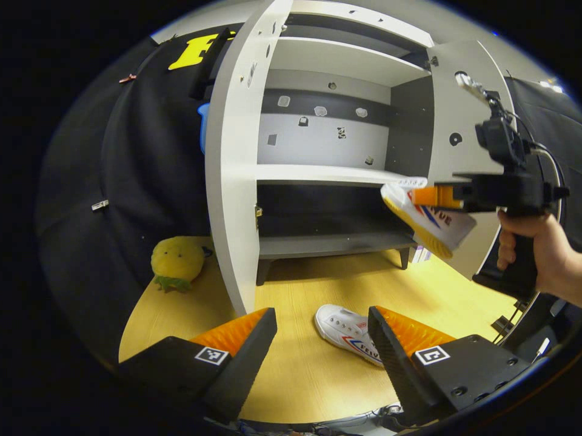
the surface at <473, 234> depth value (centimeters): 29
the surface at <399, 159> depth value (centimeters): 58
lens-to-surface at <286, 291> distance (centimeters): 49
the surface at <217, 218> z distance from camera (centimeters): 17
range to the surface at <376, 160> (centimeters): 68
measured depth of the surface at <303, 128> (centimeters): 61
